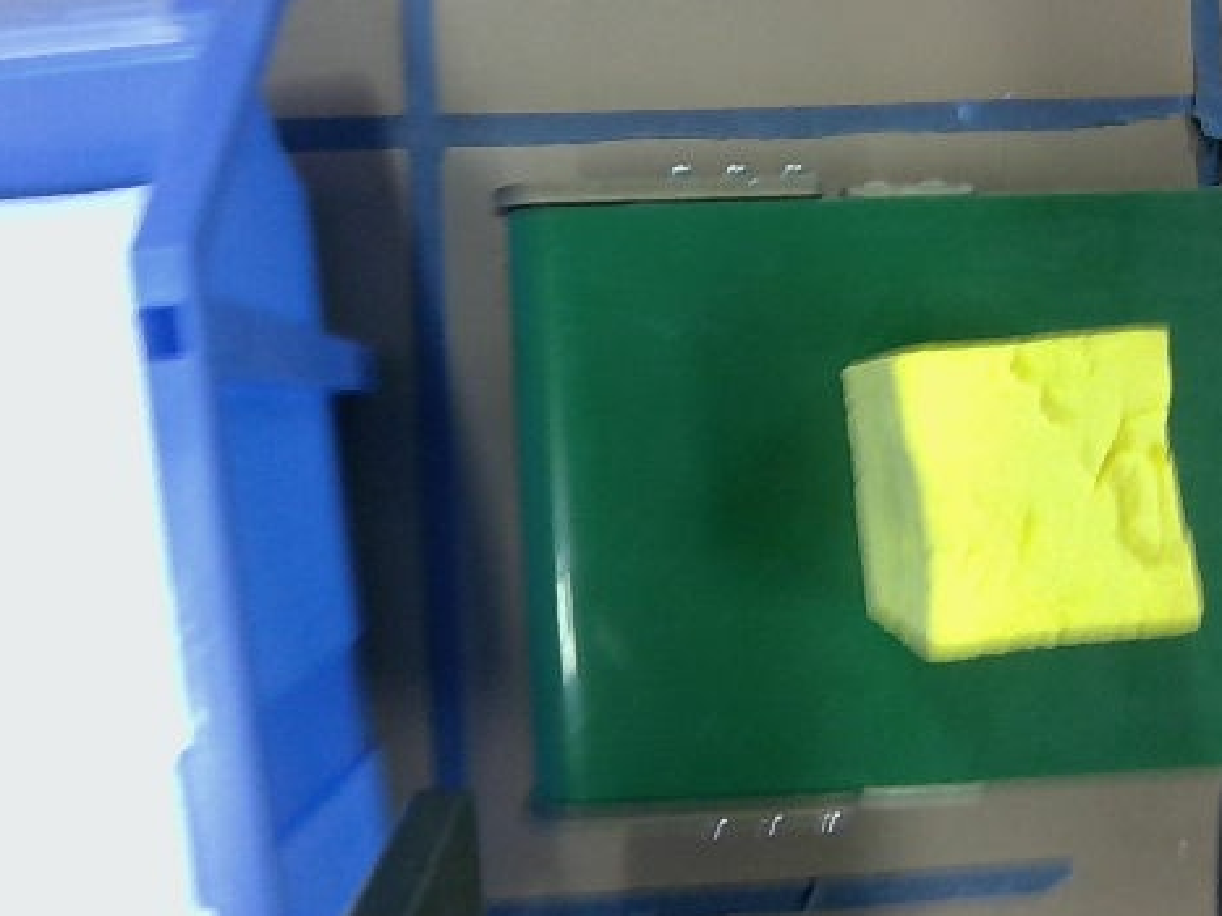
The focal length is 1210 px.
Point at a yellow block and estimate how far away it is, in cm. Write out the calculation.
Position in the image: (1027, 490)
Opposite edges: (857, 514), (1177, 476)
Apparent span = sqrt((1177 - 857)**2 + (514 - 476)**2) = 322 px
Actual span ~ 7.3 cm
Depth = focal length * actual span / apparent span = 1210 * 7.3 / 322 = 27.4 cm
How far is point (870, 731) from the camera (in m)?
0.29
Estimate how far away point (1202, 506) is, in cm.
29.9
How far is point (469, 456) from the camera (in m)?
0.36
